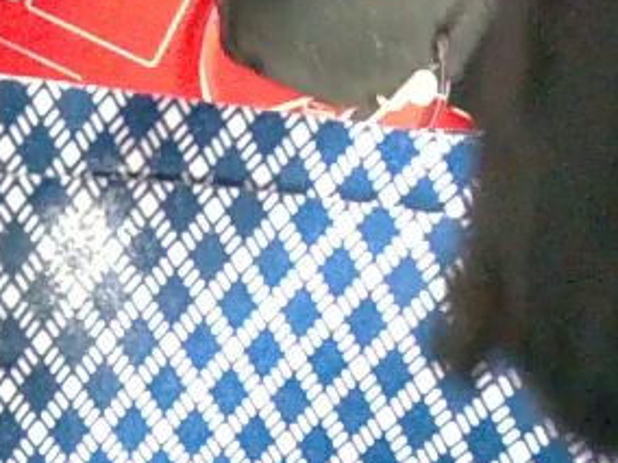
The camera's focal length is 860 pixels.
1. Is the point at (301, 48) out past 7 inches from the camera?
No
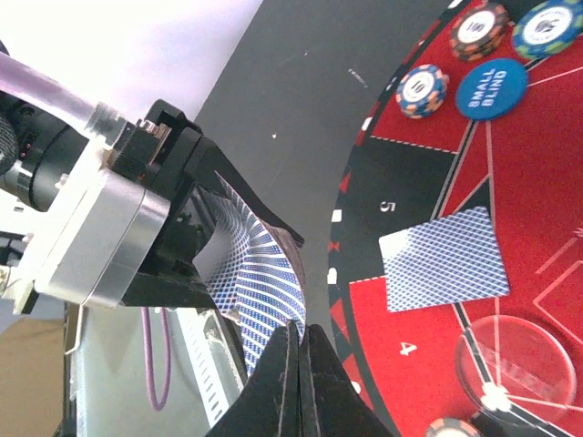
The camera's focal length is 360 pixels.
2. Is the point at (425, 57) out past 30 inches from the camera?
No
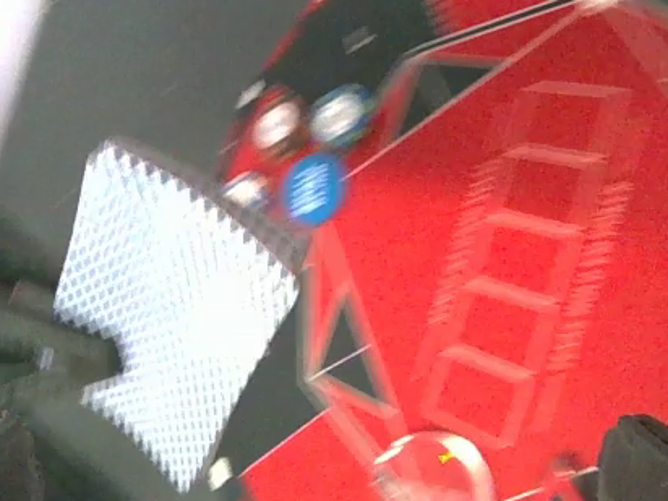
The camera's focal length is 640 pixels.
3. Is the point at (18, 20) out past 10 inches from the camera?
Yes
